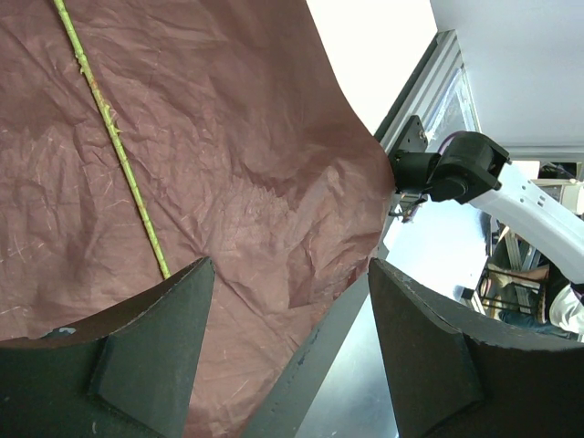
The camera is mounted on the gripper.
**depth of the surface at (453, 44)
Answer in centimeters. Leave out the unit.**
63.4

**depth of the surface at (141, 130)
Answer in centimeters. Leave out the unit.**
28.7

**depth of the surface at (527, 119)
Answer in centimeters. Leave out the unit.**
73.8

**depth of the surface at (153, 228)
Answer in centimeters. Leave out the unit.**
30.5

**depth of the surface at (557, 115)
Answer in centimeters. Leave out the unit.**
70.4

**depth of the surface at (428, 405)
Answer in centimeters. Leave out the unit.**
8.5

